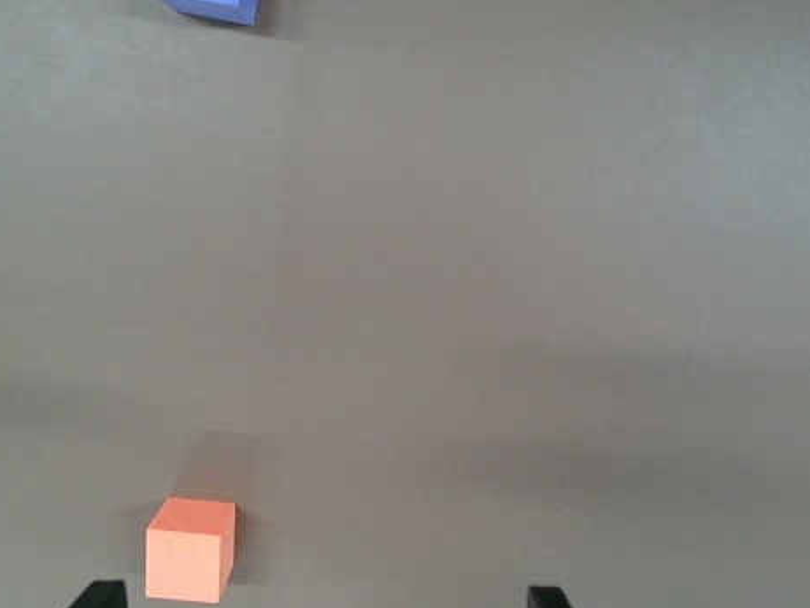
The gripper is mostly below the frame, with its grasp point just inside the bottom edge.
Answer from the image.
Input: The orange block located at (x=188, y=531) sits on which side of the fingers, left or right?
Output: left
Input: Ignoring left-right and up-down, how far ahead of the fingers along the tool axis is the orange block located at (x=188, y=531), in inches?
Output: 14.6
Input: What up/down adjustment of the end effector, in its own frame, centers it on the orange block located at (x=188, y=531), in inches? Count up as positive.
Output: -5.1
